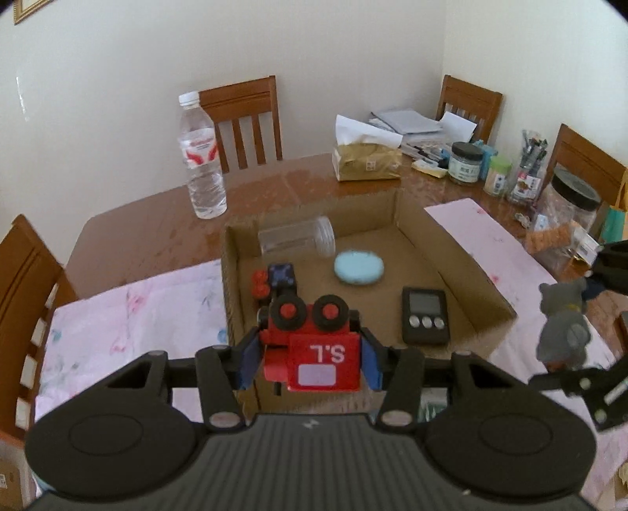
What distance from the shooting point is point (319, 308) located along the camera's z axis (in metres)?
0.136

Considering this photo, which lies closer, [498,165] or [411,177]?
[498,165]

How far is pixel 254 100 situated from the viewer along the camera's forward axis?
103.6 centimetres

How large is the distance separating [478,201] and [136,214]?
0.699 metres

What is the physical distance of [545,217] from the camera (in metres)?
0.361

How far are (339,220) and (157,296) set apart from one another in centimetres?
27.0

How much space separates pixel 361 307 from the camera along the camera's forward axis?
0.318 m

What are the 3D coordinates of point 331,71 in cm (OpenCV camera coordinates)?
(9.5, -85.8, 109.7)

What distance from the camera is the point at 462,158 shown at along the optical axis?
50.7 centimetres

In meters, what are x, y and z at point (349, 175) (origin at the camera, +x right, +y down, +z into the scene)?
(0.077, -0.173, 0.550)

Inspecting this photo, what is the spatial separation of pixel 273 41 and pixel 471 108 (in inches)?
37.50

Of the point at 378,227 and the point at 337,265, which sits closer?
the point at 337,265

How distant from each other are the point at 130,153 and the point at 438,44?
1600 mm

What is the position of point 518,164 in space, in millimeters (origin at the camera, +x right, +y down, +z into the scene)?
(413, -200, 447)

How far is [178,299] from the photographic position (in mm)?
352

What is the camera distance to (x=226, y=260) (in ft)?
0.995

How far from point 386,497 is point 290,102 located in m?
1.336

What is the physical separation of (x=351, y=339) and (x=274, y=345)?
3.7cm

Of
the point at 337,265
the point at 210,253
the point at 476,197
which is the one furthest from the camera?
the point at 476,197

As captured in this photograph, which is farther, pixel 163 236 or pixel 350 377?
pixel 163 236

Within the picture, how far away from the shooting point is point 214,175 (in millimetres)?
451

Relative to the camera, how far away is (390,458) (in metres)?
0.046

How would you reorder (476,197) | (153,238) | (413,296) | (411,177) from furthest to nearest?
(411,177)
(476,197)
(153,238)
(413,296)
